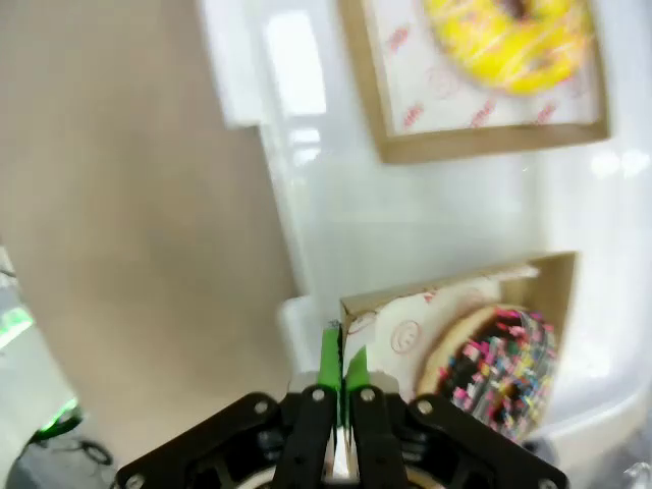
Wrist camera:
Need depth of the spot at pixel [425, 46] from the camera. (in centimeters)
17.0 centimeters.

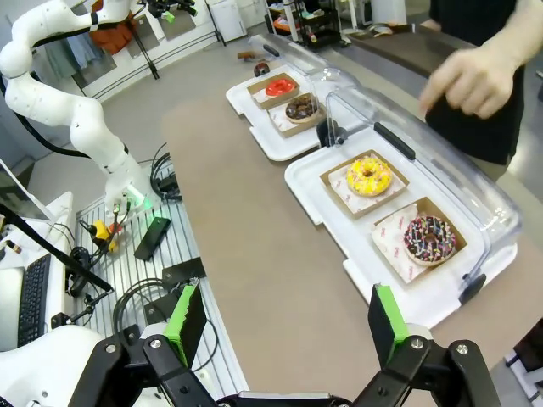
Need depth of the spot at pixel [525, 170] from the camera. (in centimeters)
143.9 centimeters.

